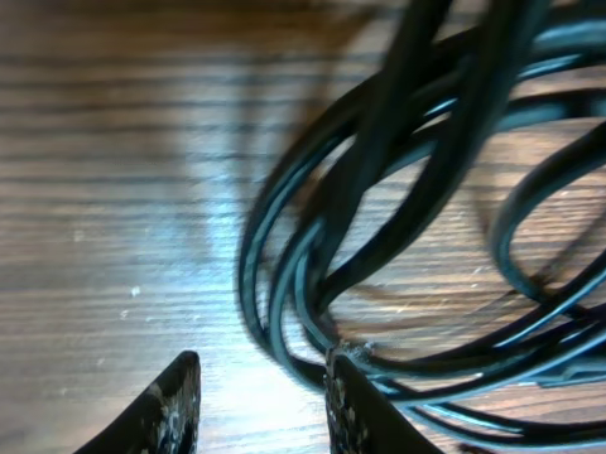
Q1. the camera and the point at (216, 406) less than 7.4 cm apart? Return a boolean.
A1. False

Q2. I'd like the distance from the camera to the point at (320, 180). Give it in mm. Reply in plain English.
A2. The camera is separated from the point at (320, 180) by 92 mm.

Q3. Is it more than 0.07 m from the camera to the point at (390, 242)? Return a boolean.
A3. True

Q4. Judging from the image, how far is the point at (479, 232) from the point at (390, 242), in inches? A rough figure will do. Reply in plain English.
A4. The estimated distance from the point at (390, 242) to the point at (479, 232) is 1 in.

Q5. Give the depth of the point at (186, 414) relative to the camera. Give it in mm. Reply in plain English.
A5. From the viewpoint of this photo, the point at (186, 414) is 79 mm away.

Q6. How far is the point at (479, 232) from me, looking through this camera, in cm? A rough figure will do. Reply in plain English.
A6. Along the camera's viewing axis, the point at (479, 232) is 11 cm out.

